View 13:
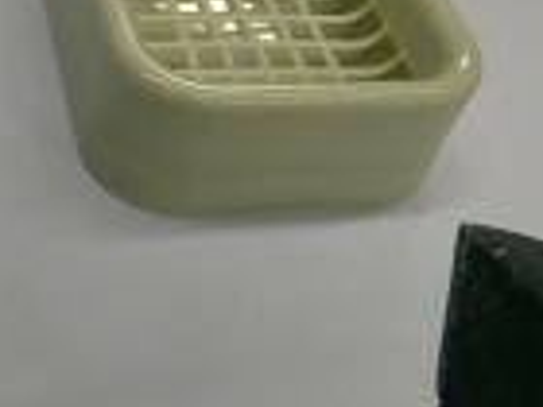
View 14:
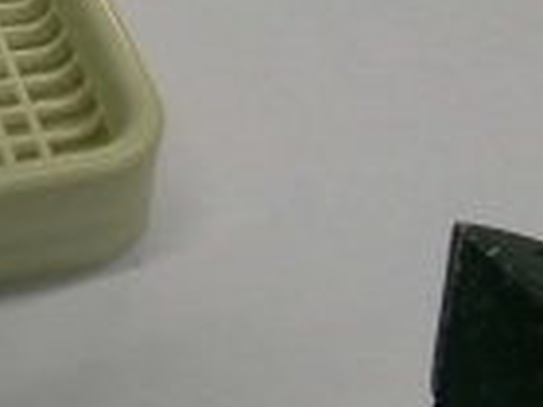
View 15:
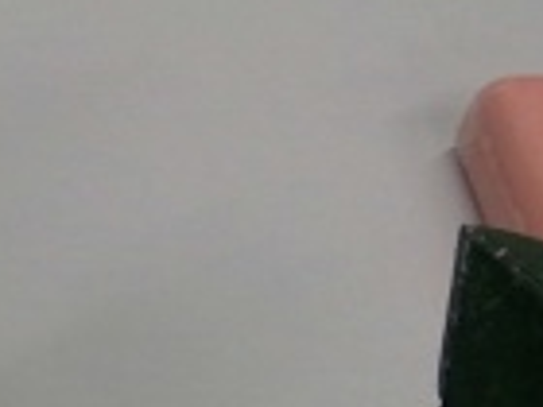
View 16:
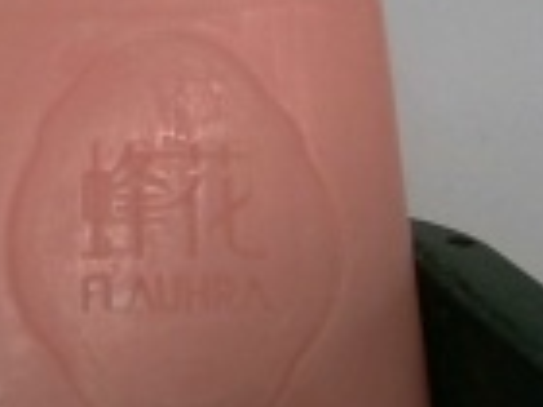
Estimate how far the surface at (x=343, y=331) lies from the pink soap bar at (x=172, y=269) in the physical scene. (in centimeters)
1.6 cm
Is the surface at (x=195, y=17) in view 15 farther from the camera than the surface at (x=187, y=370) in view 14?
yes
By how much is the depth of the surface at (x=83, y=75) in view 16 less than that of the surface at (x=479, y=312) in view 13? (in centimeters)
2.5 cm
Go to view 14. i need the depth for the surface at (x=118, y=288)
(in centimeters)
18.9 cm
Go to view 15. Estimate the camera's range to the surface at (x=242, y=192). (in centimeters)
23.5 cm
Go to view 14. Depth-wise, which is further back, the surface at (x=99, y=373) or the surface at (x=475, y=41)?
the surface at (x=475, y=41)
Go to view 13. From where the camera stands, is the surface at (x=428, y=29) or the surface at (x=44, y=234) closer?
the surface at (x=44, y=234)
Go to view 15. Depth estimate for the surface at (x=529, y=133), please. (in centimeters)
23.8 cm
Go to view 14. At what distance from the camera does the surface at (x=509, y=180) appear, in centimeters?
24.7 cm
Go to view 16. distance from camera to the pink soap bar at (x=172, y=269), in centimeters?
7.3 cm
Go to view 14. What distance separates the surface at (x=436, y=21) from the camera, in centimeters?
28.8 cm
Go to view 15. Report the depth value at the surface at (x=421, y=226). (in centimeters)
24.4 cm
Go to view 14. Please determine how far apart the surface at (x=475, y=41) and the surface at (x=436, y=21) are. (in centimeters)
1.3 cm
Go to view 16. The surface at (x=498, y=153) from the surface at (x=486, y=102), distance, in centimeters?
0.8 cm
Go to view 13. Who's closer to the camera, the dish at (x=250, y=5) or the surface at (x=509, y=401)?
the surface at (x=509, y=401)
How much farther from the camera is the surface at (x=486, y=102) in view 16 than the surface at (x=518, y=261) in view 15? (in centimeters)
3.4 cm
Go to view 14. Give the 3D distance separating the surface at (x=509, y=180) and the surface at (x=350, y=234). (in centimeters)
5.3 cm
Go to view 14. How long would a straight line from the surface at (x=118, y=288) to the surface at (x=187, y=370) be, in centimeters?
2.5 cm
